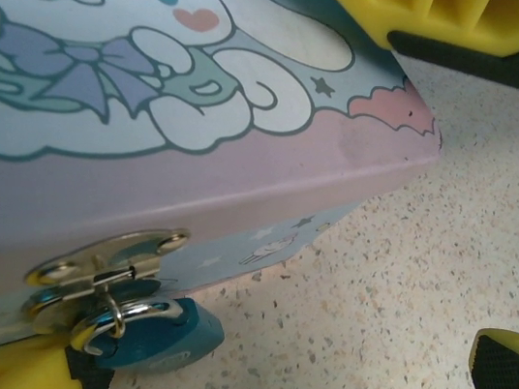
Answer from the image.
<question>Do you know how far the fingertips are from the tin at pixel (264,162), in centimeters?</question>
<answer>The distance from the fingertips to the tin at pixel (264,162) is 5.2 centimeters.</answer>
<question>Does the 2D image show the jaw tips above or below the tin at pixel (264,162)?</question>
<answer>In the 2D image, the jaw tips are below the tin at pixel (264,162).</answer>
